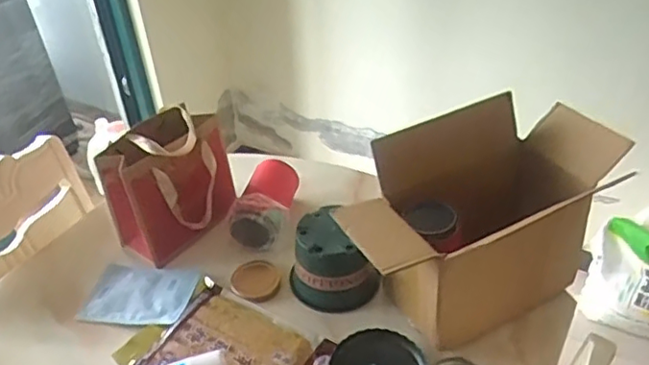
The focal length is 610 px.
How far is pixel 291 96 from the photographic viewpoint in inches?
81.87

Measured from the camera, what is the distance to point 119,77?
1939mm

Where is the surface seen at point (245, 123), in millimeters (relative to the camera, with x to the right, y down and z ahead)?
(-300, -223, 2298)

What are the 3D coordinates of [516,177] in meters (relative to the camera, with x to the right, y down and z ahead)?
(0.282, -0.008, 0.896)

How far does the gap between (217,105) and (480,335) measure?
161.1cm

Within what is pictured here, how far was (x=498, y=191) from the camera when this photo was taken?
0.908 metres

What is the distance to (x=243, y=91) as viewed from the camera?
217.4 centimetres

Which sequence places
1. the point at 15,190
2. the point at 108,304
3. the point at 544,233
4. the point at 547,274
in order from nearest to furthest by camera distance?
the point at 544,233, the point at 547,274, the point at 108,304, the point at 15,190

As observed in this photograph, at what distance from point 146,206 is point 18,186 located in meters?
0.290

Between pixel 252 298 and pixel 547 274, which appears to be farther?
pixel 252 298

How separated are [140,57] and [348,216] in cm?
131.0

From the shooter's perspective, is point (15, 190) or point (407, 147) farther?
point (15, 190)

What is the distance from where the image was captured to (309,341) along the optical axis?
86.8cm

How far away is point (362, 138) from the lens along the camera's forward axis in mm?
2120

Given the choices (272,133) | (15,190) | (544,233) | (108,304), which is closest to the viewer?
(544,233)

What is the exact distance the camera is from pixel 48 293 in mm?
930

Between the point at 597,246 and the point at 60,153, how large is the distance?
151.2 cm

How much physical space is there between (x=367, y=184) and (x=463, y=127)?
25.3 cm

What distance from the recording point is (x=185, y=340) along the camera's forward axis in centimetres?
85.2

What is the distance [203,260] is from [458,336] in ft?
1.400

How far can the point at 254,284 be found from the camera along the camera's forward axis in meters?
0.944

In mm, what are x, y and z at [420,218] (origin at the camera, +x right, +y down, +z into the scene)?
(140, 53, 890)

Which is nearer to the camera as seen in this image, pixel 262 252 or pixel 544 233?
pixel 544 233
